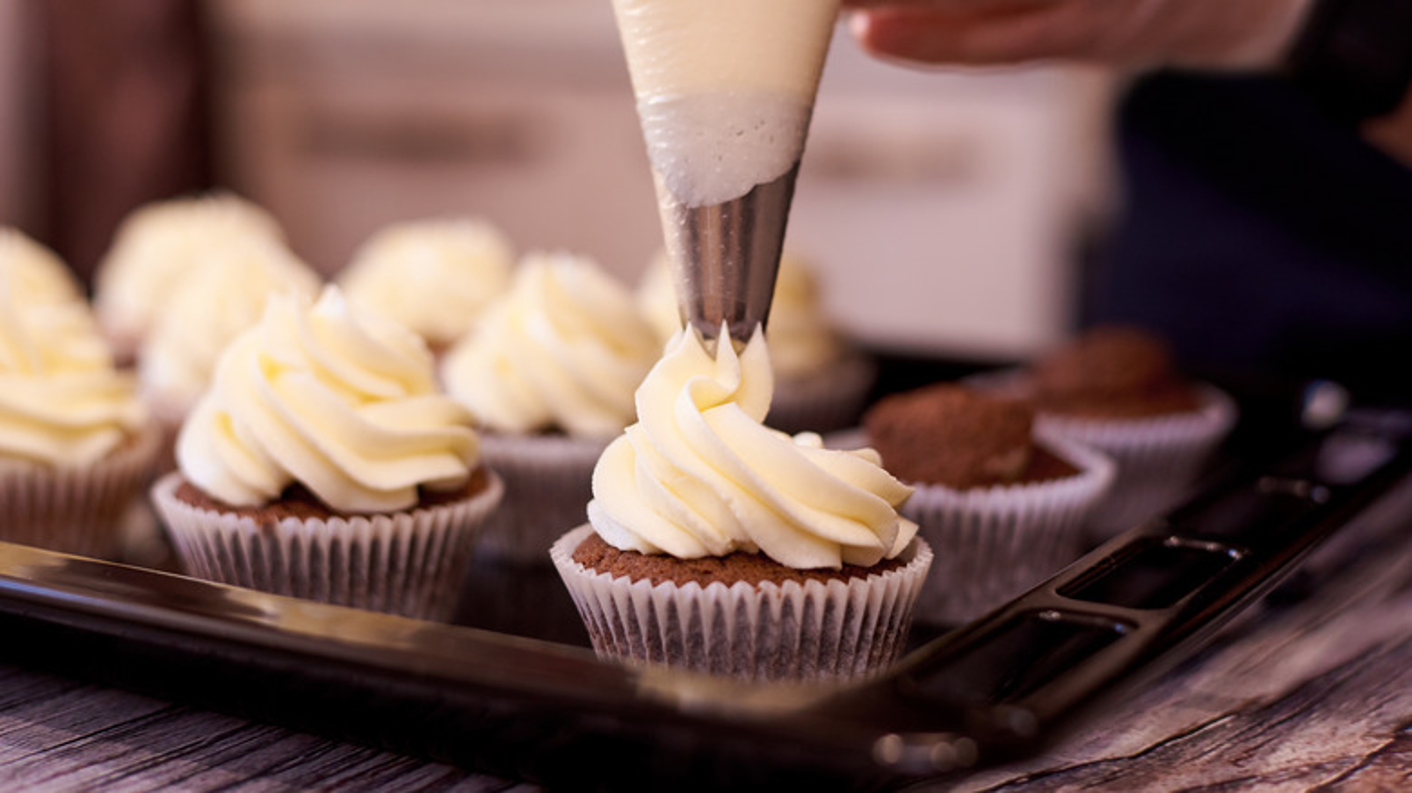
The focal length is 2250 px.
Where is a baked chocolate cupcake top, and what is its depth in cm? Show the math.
Pixel: (960, 439)
Endpoints: (864, 422), (1074, 469)
Apparent span = √((1074 − 864)² + (469 − 422)²) = 215 px
True span ≈ 5.0 cm
Distance = focal length × true span ÷ apparent span = 2250 × 5.0 ÷ 215 = 52.3 cm
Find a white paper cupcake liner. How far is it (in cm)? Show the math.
Pixel: (750, 621)
Endpoints: (580, 614), (909, 625)
Apparent span = √((909 − 580)² + (625 − 614)²) = 329 px
True span ≈ 6.1 cm
Distance = focal length × true span ÷ apparent span = 2250 × 6.1 ÷ 329 = 41.7 cm
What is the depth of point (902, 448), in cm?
52.1
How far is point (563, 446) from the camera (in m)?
0.561
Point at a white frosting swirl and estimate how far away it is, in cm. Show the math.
Pixel: (737, 471)
Endpoints: (625, 435), (915, 533)
Apparent span = √((915 − 625)² + (533 − 435)²) = 306 px
True span ≈ 5.7 cm
Distance = focal length × true span ÷ apparent span = 2250 × 5.7 ÷ 306 = 41.9 cm
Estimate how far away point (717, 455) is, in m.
0.417
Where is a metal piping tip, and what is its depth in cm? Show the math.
Pixel: (726, 256)
Endpoints: (705, 339), (757, 185)
Apparent span = √((757 − 705)² + (339 − 185)²) = 163 px
True span ≈ 3.0 cm
Distance = focal length × true span ÷ apparent span = 2250 × 3.0 ÷ 163 = 41.4 cm
